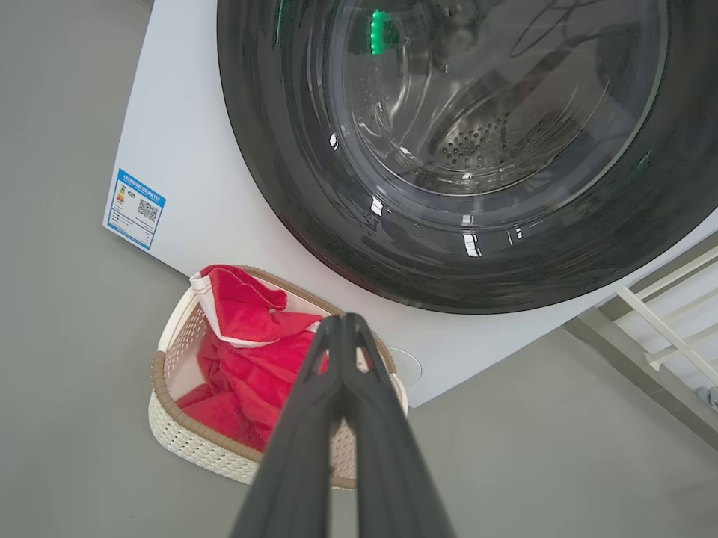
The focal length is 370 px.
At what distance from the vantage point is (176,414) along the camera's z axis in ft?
1.05

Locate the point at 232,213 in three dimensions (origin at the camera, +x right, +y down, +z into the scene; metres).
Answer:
(-0.153, -0.068, 0.443)

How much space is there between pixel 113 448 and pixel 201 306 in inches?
7.10

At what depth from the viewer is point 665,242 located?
340mm

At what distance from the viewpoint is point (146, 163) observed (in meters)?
0.42

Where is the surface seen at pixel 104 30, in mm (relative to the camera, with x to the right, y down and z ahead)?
(-565, -531, 766)

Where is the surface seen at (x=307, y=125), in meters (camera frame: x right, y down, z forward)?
(-0.050, -0.140, 0.351)

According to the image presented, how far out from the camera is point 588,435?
3.138 ft

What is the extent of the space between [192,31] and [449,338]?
46.5cm

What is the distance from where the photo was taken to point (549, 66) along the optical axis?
0.32m

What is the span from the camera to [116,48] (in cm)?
75.5

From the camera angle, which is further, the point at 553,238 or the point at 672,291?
the point at 672,291

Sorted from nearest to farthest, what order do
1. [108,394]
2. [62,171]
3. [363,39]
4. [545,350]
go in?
[363,39] → [108,394] → [62,171] → [545,350]

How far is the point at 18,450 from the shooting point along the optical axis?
33.2 cm

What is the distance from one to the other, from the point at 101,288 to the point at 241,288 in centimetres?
21.8

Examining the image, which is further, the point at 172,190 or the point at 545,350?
the point at 545,350

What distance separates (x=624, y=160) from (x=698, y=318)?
1328 millimetres

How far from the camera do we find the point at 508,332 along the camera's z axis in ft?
1.61

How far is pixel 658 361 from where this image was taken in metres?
1.33

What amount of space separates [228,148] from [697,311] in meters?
1.56

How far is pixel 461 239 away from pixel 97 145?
60.6 centimetres

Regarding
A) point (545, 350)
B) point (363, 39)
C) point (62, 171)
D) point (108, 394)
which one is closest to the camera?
point (363, 39)
